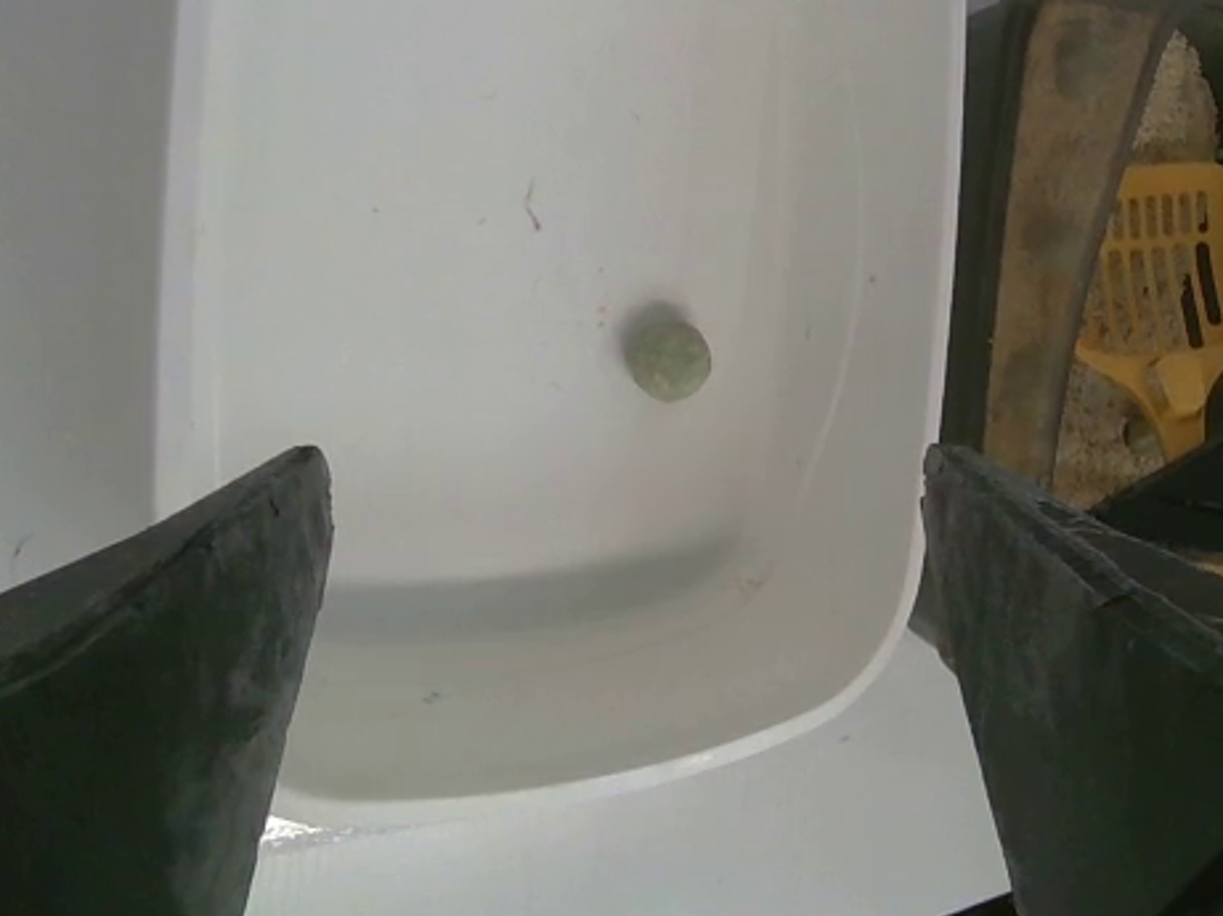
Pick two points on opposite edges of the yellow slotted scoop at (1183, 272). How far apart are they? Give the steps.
Physical size ≈ 13.4 cm
Edges: (1148, 417), (1211, 164)
Size in pixels = √((1211 − 1148)² + (417 − 164)²) = 261 px
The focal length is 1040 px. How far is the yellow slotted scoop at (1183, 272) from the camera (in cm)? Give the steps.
Distance from the camera = focal length × physical size ÷ size in pixels = 1040 × 13.4 ÷ 261 = 53.4 cm
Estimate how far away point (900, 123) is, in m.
0.408
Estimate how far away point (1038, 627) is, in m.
0.106
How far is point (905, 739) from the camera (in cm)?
51.6
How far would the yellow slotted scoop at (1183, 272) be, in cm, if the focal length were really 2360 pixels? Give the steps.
Distance from the camera = focal length × physical size ÷ size in pixels = 2360 × 13.4 ÷ 261 = 121.2 cm
